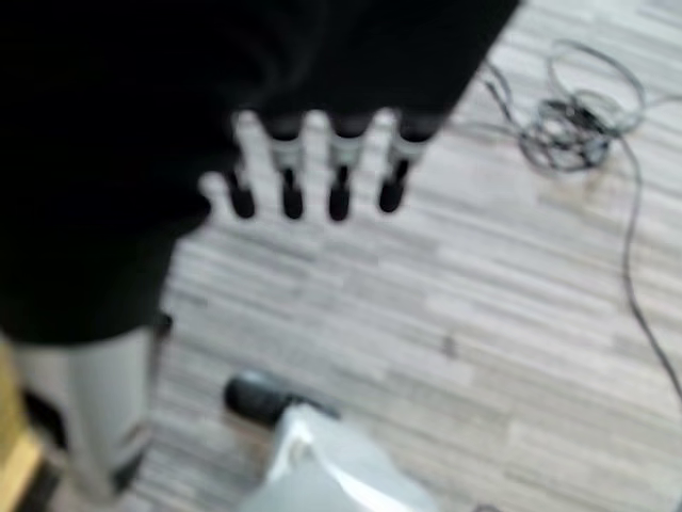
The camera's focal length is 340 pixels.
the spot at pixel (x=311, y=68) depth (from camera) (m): 0.076
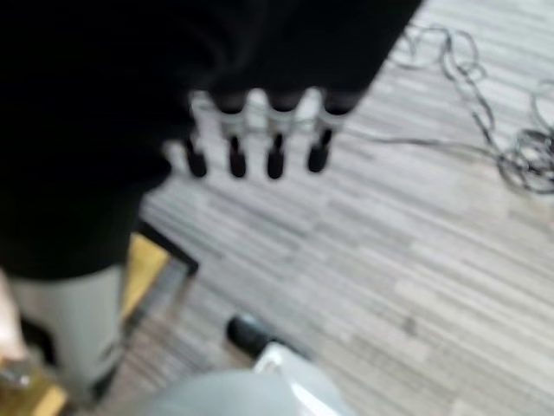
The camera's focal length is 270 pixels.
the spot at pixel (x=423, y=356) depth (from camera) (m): 0.564
